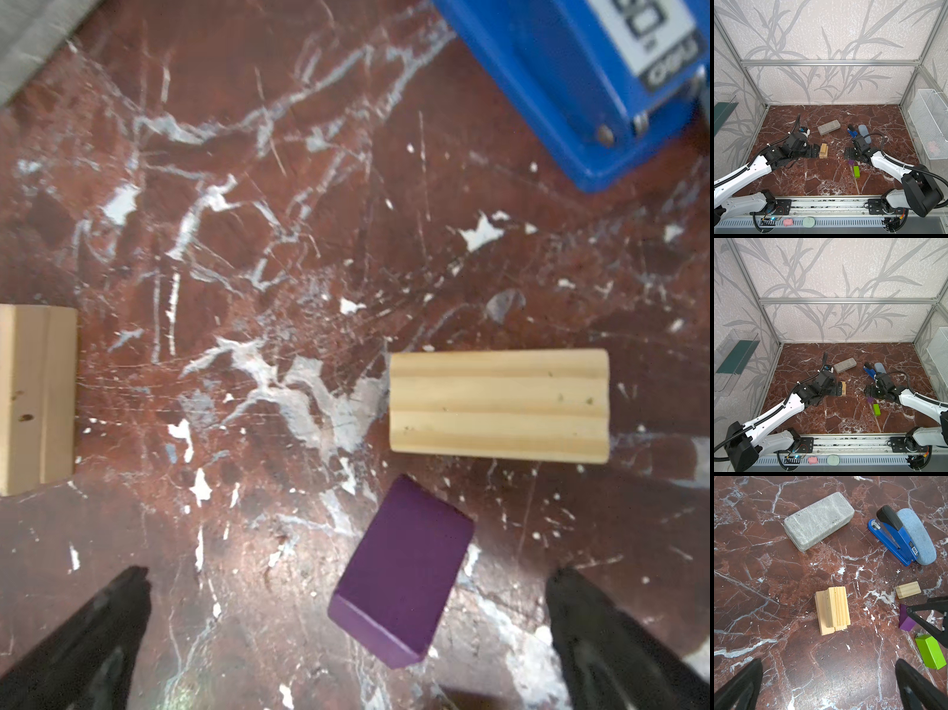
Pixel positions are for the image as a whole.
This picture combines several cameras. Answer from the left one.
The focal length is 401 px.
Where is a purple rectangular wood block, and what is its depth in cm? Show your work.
Position in the image: (402, 568)
Opposite edges: (355, 548), (447, 598)
Apparent size = √((447 - 355)² + (598 - 548)²) = 105 px
Actual size ≈ 3.0 cm
Depth = focal length × actual size / apparent size = 401 × 3.0 / 105 = 11.5 cm
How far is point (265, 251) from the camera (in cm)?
15.8
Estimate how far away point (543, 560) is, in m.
0.13
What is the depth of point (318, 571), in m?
0.15
